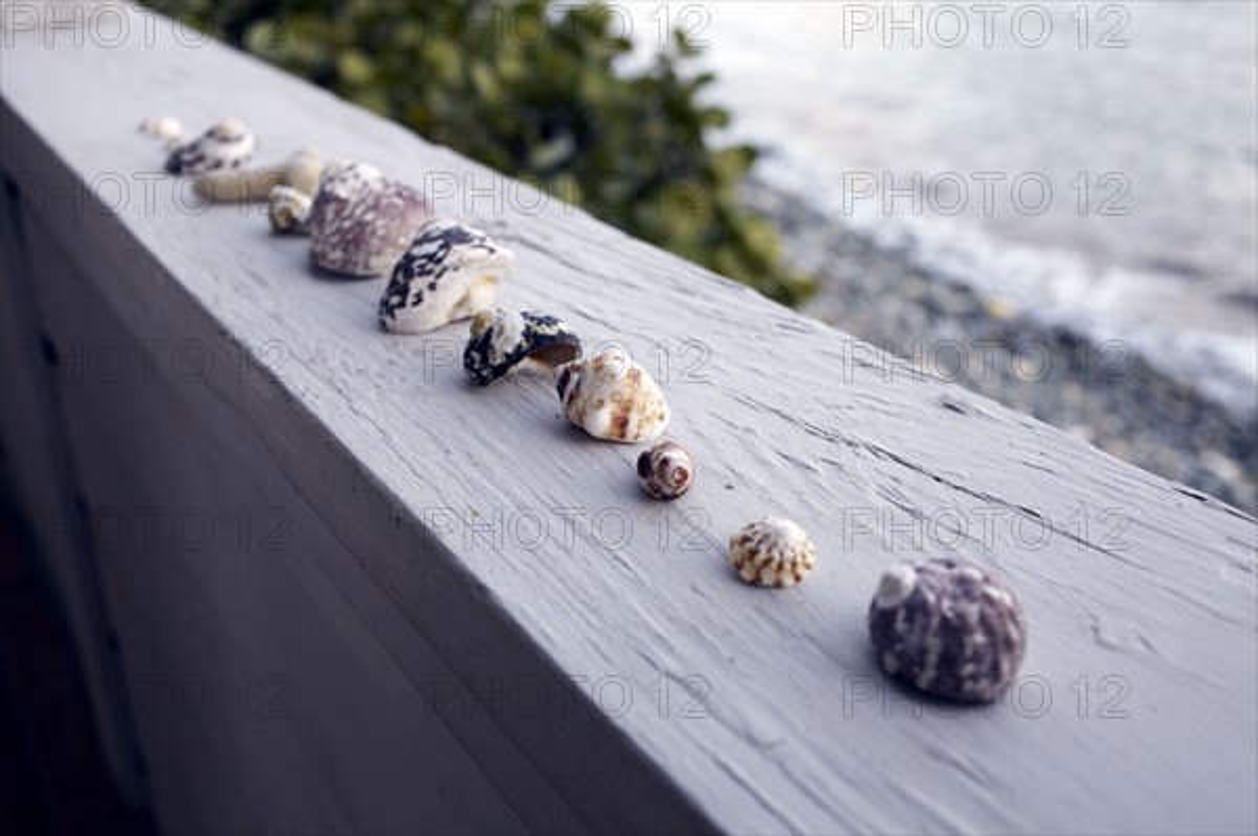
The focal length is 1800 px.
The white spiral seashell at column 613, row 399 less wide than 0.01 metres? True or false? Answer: False
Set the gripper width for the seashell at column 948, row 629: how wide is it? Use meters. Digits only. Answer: 0.026
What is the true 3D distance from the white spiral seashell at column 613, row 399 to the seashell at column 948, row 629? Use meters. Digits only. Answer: 0.091
